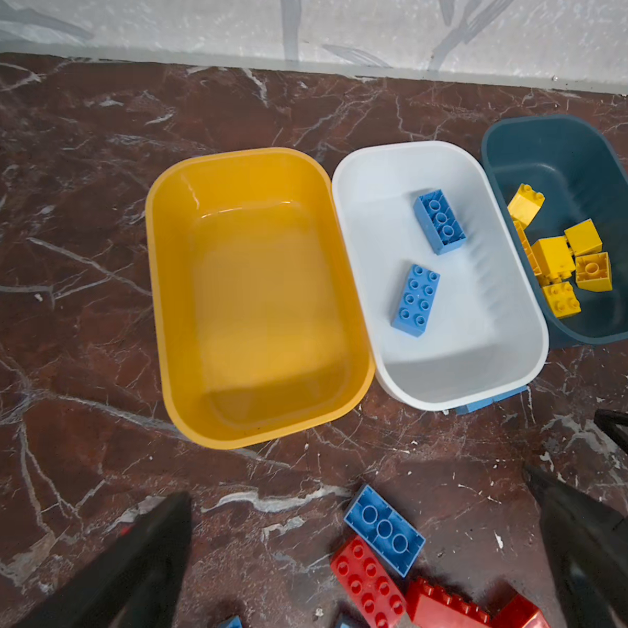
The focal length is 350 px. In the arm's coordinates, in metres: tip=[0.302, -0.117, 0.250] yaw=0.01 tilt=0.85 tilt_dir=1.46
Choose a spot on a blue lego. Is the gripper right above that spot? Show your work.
Blue lego: pixel (376, 522)
Where the gripper would land: (323, 477)
Offset right in the image ≈ 0.045 m
Offset up in the image ≈ -0.032 m
Image right, in the arm's axes = (cos(yaw), sin(yaw)) = (cos(0.01), sin(0.01)) = (1.000, 0.010)
Image up, in the arm's axes = (-sin(yaw), cos(yaw)) = (-0.010, 1.000)
Move = offset right · image right + offset up · image up = 0.045 · (1.000, 0.010) + (-0.032) · (-0.010, 1.000) = (0.045, -0.032) m
Target = tip + move = (0.302, -0.117) + (0.045, -0.032) = (0.347, -0.149) m
Distance to move = √(0.045² + (-0.032)²) = 0.055 m
Lined up (within 0.02 m)? 0.055 ≥ 0.02, so no
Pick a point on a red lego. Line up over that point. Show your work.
Red lego: pixel (365, 581)
Where the gripper would land: (323, 477)
Offset right in the image ≈ 0.035 m
Offset up in the image ≈ -0.071 m
Image right, in the arm's axes = (cos(yaw), sin(yaw)) = (cos(0.01), sin(0.01)) = (1.000, 0.010)
Image up, in the arm's axes = (-sin(yaw), cos(yaw)) = (-0.010, 1.000)
Move = offset right · image right + offset up · image up = 0.035 · (1.000, 0.010) + (-0.071) · (-0.010, 1.000) = (0.036, -0.071) m
Target = tip + move = (0.302, -0.117) + (0.036, -0.071) = (0.338, -0.188) m
Distance to move = √(0.036² + (-0.071)²) = 0.080 m
Lined up before the move (within 0.02 m)? 0.080 ≥ 0.02, so no
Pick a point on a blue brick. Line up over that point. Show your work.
Blue brick: pixel (414, 308)
Where the gripper would land: (323, 477)
Offset right in the image ≈ 0.084 m
Offset up in the image ≈ 0.145 m
Image right, in the arm's axes = (cos(yaw), sin(yaw)) = (cos(0.01), sin(0.01)) = (1.000, 0.010)
Image up, in the arm's axes = (-sin(yaw), cos(yaw)) = (-0.010, 1.000)
Move = offset right · image right + offset up · image up = 0.084 · (1.000, 0.010) + 0.145 · (-0.010, 1.000) = (0.083, 0.146) m
Target = tip + move = (0.302, -0.117) + (0.083, 0.146) = (0.385, 0.029) m
Distance to move = √(0.083² + 0.146²) = 0.168 m
Lined up before the move (within 0.02 m)? 0.168 ≥ 0.02, so no
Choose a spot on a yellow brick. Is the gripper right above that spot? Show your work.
Yellow brick: pixel (582, 234)
Where the gripper would land: (323, 477)
Offset right in the image ≈ 0.287 m
Offset up in the image ≈ 0.239 m
Image right, in the arm's axes = (cos(yaw), sin(yaw)) = (cos(0.01), sin(0.01)) = (1.000, 0.010)
Image up, in the arm's axes = (-sin(yaw), cos(yaw)) = (-0.010, 1.000)
Move = offset right · image right + offset up · image up = 0.287 · (1.000, 0.010) + 0.239 · (-0.010, 1.000) = (0.285, 0.242) m
Target = tip + move = (0.302, -0.117) + (0.285, 0.242) = (0.587, 0.125) m
Distance to move = √(0.285² + 0.242²) = 0.374 m
Lined up (within 0.02 m)? 0.374 ≥ 0.02, so no
